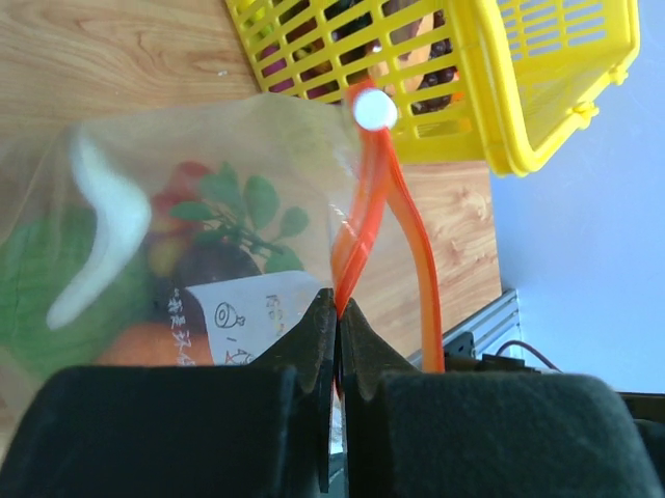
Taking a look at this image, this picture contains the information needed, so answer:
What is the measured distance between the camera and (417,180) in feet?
1.891

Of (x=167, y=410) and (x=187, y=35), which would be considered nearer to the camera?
(x=167, y=410)

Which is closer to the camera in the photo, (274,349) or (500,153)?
(274,349)

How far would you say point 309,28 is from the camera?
309 millimetres

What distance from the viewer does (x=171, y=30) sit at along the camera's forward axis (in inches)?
12.94

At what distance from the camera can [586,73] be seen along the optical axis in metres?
0.433

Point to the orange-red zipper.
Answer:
[360,233]

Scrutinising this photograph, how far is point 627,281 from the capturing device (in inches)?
27.04

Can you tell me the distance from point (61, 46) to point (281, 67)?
158mm

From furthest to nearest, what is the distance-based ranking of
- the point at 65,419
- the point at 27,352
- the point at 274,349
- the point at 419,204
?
the point at 419,204, the point at 27,352, the point at 274,349, the point at 65,419

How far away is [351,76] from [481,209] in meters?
0.485

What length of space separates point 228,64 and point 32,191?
0.626 ft

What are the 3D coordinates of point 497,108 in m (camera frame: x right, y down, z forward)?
(0.088, -0.080, 0.224)

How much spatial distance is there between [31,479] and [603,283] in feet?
2.769

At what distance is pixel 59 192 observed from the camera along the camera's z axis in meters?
0.314

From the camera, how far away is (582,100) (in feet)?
1.119

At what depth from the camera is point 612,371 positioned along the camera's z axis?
0.734m

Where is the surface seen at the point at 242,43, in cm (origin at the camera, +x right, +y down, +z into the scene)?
(-9.0, -19.5, 37.5)
